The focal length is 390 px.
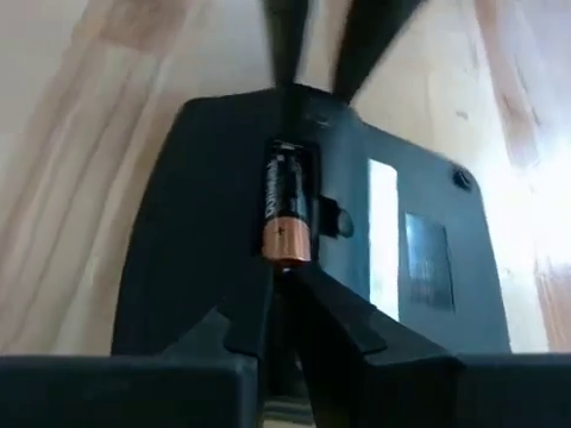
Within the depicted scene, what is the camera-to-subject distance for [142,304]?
0.111 m

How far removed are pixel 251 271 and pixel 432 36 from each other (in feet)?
0.658

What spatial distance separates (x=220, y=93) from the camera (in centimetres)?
16.6

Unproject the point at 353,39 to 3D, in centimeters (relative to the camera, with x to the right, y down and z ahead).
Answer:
(2.3, -6.1, 13.7)

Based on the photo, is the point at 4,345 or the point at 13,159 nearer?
the point at 4,345

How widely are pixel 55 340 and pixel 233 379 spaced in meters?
0.102

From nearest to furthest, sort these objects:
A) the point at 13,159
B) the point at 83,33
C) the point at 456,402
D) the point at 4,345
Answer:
the point at 456,402, the point at 4,345, the point at 13,159, the point at 83,33

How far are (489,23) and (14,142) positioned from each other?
27.2 centimetres

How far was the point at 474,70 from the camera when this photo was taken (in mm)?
226

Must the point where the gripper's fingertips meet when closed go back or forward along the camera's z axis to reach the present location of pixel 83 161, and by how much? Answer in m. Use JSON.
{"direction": "forward", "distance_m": 0.026}

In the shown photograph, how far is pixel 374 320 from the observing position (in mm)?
72

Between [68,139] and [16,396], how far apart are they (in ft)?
0.416

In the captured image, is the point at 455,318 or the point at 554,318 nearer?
the point at 455,318

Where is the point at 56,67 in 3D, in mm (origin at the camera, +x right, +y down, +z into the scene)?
(-93, -59, 148)

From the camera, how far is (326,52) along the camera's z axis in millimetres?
197

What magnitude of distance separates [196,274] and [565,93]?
24.8 centimetres

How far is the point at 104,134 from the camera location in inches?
5.59

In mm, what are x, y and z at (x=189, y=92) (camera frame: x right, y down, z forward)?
(-41, -52, 162)

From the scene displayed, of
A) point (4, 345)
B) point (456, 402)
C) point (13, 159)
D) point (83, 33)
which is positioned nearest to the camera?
point (456, 402)

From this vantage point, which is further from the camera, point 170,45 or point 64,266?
point 170,45

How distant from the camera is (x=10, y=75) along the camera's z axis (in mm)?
141

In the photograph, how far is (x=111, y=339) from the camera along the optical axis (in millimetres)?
113

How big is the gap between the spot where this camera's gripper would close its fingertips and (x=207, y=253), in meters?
0.025

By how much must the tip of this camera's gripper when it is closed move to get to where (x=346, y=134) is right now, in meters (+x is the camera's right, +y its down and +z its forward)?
(0.019, -0.044, 0.019)

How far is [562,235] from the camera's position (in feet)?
0.622

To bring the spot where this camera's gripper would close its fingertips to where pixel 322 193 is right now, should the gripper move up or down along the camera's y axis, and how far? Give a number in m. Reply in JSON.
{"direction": "up", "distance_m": 0.024}

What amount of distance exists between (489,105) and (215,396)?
22.9cm
